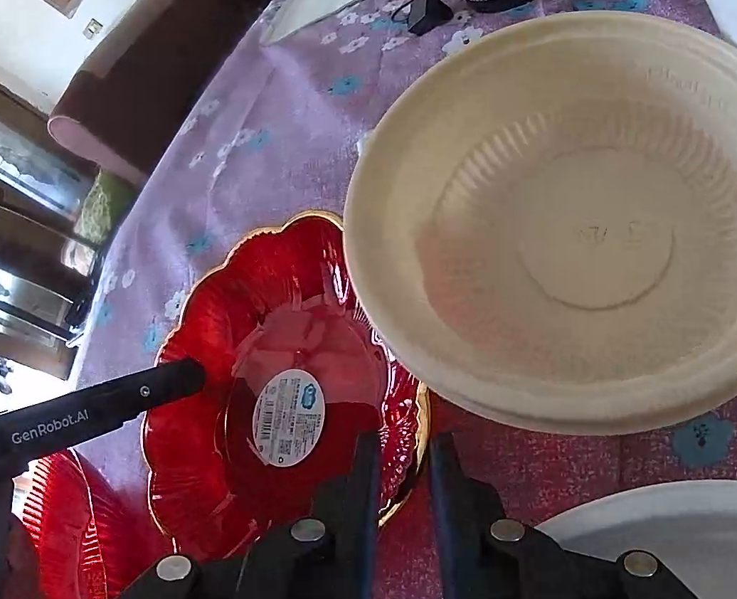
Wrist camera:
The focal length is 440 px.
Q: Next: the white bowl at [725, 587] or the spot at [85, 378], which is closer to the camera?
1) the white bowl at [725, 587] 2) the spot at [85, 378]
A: 1) the white bowl at [725, 587]
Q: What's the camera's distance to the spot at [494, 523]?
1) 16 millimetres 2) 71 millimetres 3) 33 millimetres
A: 2) 71 millimetres
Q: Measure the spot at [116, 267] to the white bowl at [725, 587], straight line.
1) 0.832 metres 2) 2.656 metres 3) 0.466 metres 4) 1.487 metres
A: 3) 0.466 metres
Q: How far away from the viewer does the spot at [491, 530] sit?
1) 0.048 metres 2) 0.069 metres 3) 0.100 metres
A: 2) 0.069 metres
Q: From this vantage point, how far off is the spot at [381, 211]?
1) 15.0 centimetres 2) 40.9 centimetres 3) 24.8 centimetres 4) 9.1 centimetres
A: 1) 15.0 centimetres
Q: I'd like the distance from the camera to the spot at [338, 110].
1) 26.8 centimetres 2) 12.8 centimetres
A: 1) 26.8 centimetres
